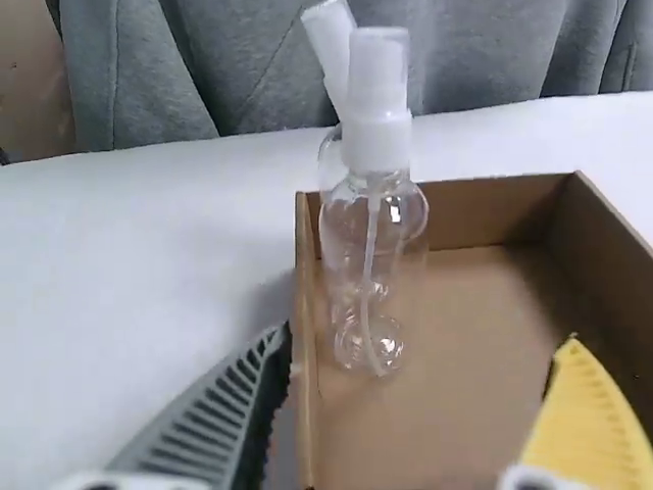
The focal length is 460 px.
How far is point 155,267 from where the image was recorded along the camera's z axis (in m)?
0.305

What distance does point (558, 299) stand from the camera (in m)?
0.263

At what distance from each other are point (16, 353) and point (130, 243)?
98mm

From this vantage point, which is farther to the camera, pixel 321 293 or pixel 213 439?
pixel 321 293

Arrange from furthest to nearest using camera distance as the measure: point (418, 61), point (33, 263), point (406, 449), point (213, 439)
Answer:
point (418, 61) > point (33, 263) > point (406, 449) > point (213, 439)

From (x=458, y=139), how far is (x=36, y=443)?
0.378 meters

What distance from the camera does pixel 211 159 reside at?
1.335 feet

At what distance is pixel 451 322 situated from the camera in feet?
0.838

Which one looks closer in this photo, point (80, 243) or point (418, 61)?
point (80, 243)

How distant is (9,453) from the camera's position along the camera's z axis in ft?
0.706

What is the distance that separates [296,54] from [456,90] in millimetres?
168

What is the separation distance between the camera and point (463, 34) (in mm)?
435

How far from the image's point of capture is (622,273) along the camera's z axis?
231 millimetres

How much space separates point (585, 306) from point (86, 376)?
10.78 inches

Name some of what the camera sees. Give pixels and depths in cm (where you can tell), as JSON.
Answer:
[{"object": "box we see grey fabric", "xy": [205, 61], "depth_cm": 44.0}, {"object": "see-through bottle", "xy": [369, 276]}]

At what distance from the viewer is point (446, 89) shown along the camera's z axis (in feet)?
1.551

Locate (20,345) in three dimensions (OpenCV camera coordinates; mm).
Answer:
(-174, 56, 261)

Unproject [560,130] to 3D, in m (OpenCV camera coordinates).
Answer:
(0.209, -0.105, 0.417)
